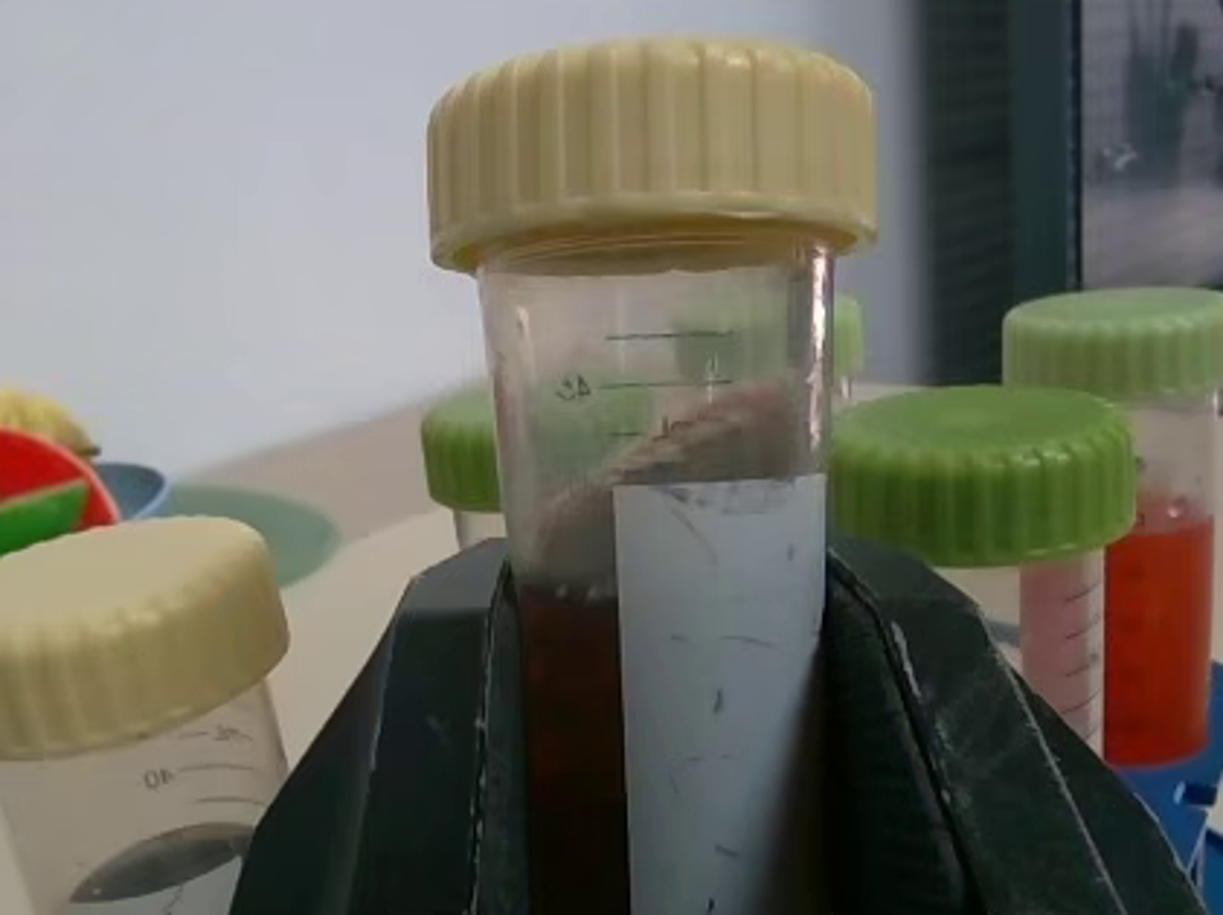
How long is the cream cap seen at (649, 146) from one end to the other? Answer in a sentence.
At its longest, the cream cap seen at (649, 146) measures roughly 3.1 centimeters.
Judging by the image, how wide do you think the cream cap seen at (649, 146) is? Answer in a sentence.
The cream cap seen at (649, 146) has a width of 1.3 centimeters.
